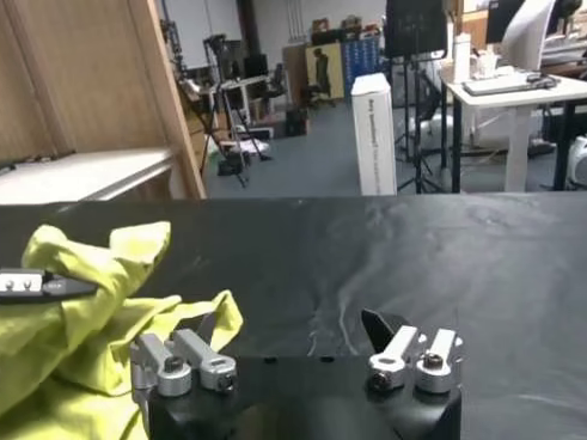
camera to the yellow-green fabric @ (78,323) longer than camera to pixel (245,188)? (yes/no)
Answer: No
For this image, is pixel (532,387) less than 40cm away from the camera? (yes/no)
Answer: Yes
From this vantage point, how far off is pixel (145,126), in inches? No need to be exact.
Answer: 66in
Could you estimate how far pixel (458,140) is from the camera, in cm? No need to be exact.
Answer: 212cm
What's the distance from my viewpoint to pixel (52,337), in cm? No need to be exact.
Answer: 29cm
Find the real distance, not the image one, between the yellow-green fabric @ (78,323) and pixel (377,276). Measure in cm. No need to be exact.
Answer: 29cm
